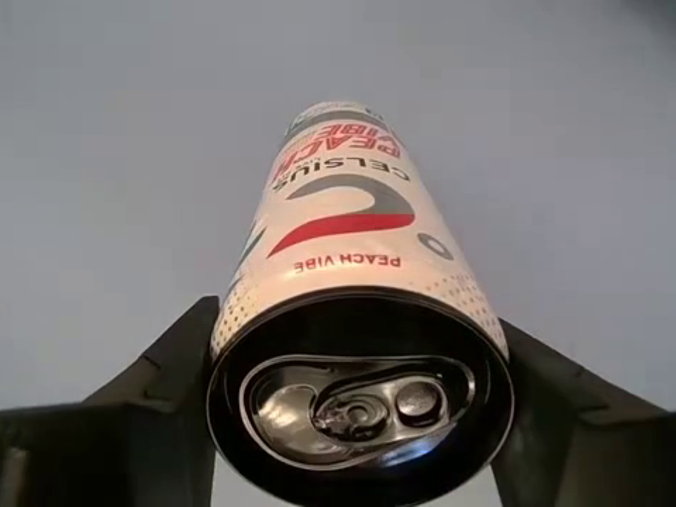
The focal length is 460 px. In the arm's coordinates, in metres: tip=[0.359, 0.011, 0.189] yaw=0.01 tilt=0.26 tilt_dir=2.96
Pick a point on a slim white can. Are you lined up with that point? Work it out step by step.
Slim white can: pixel (357, 283)
Going straight down, the gripper lands at: (356, 333)
Gap right in the picture ≈ 0.004 m
Gap up in the picture ≈ 0.026 m
Picture right, in the arm's axes = (cos(yaw), sin(yaw)) = (cos(0.01), sin(0.01)) = (1.000, 0.010)
Picture up, in the arm's axes = (-sin(yaw), cos(yaw)) = (-0.010, 1.000)
Move = gap right * picture right + gap up * picture up = 0.004 * (1.000, 0.010) + 0.026 * (-0.010, 1.000) = (0.004, 0.026) m
Goal = tip + move = (0.359, 0.011) + (0.004, 0.026) = (0.363, 0.037) m
Distance to move = sqrt(0.004^2 + 0.026^2) = 0.026 m
Lined up (within 0.02 m)? 0.026 >= 0.02, so no
